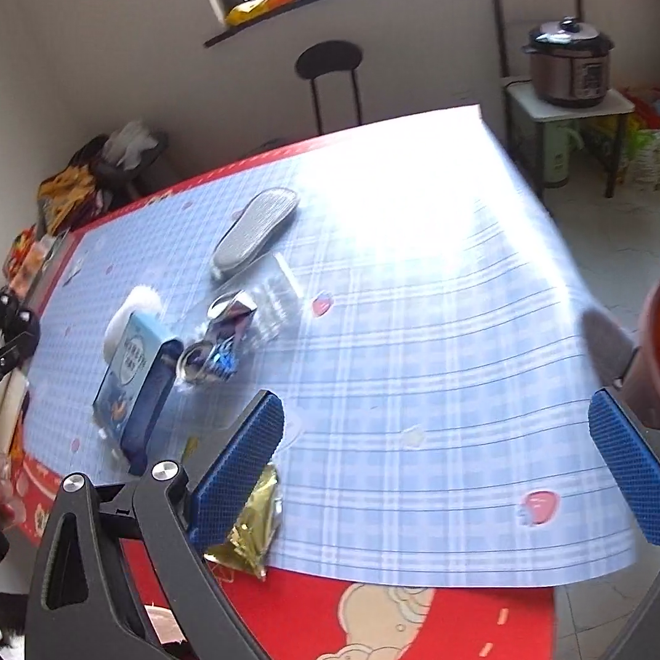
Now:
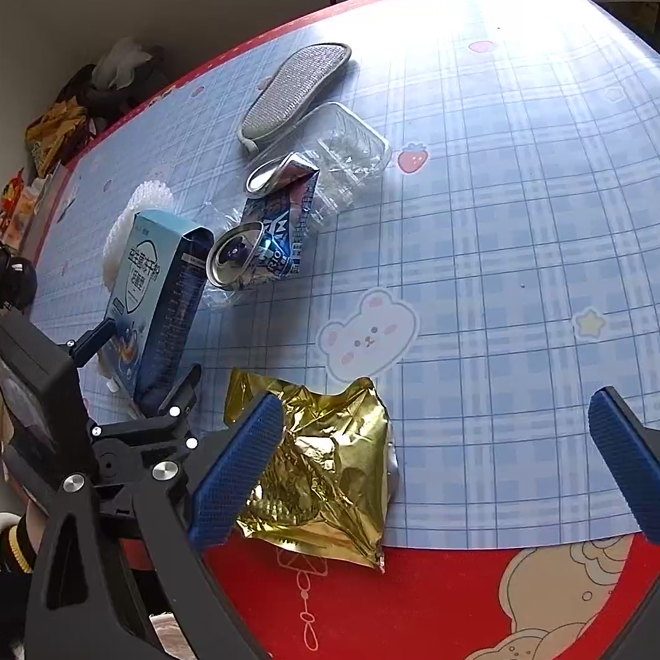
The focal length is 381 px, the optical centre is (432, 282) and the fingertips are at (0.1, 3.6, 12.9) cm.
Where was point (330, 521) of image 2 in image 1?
[235, 543]
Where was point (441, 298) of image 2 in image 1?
[321, 409]
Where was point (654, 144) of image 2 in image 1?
[493, 300]
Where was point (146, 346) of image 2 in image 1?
[133, 411]
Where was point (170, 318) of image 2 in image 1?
[151, 395]
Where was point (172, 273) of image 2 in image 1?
[154, 366]
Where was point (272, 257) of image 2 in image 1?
[218, 368]
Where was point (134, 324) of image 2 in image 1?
[125, 394]
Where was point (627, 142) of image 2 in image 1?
[474, 298]
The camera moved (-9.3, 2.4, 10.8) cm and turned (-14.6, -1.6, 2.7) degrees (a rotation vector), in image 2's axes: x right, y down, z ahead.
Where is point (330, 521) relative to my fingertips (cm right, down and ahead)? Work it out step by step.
Same point in image 1: (235, 543)
Lens distortion: too large to triangulate
Estimated depth ≈ 17.6 cm
Right of the camera ≈ -5.7 cm
Down from the camera ≈ 13.3 cm
Offset = (right, down, depth) - fingertips = (-5.7, 13.3, 17.6) - (0.1, 3.6, 12.9) = (-5.8, 9.7, 4.7) cm
Between the fingers? no
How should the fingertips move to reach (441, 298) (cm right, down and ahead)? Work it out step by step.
Same point in image 1: (321, 409)
Lens distortion: too large to triangulate
Estimated depth ≈ 23.4 cm
Right of the camera = (x - centre x) * depth / focal length = (441 - 432) * 23.4 / 381 = 0.6 cm
Down from the camera = (y - centre y) * depth / focal length = (298 - 282) * 23.4 / 381 = 1.0 cm
Offset = (right, down, depth) - fingertips = (0.6, 1.0, 23.4) - (0.1, 3.6, 12.9) = (0.5, -2.6, 10.5) cm
Between the fingers? no
